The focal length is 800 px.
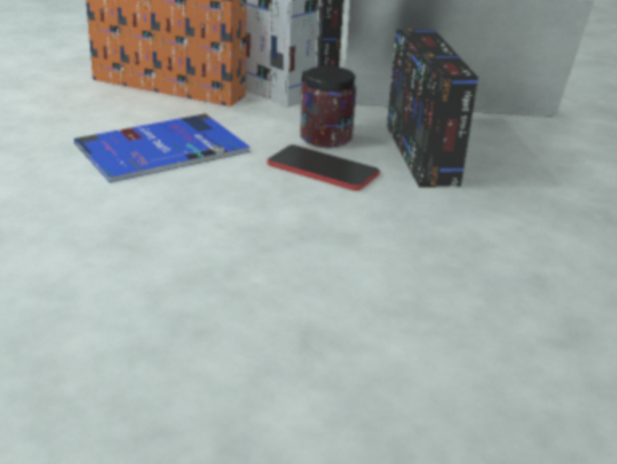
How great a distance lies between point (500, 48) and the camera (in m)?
1.248

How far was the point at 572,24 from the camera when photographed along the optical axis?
3.954 feet

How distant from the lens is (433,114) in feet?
3.418

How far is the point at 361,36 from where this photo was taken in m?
1.251

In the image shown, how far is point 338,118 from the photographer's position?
1169 mm

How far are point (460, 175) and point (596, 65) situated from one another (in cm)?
67.0

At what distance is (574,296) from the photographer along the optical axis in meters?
0.883

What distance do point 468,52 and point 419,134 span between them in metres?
0.249

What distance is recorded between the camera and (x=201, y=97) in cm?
133.8

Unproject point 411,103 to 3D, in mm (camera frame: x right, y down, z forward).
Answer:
(143, -180, 1123)

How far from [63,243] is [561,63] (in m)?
0.807

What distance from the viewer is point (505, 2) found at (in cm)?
118.5

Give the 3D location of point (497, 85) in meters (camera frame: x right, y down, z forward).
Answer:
(0.304, -0.236, 1.303)
